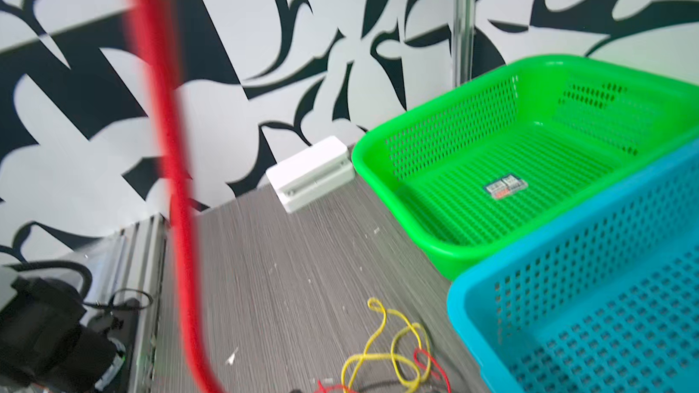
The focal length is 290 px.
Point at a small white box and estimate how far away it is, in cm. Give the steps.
Location: (316, 171)
Edge pixels: (301, 151), (324, 195)
Size in pixels = √((324 − 301)² + (195 − 151)²) = 50 px
Real size ≈ 8.1 cm
Distance = focal length × real size / size in pixels = 290 × 8.1 / 50 = 47.0 cm
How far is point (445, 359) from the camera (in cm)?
29.1
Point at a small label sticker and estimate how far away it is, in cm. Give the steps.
Location: (511, 184)
Edge pixels: (488, 193), (522, 179)
Size in pixels = √((522 − 488)² + (193 − 179)²) = 37 px
Real size ≈ 5.4 cm
Distance = focal length × real size / size in pixels = 290 × 5.4 / 37 = 42.3 cm
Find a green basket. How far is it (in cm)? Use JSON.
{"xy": [560, 123], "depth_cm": 46.5}
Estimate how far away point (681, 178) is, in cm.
26.5
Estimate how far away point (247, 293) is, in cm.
40.6
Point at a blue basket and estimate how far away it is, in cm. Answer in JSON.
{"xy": [626, 325], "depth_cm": 27.0}
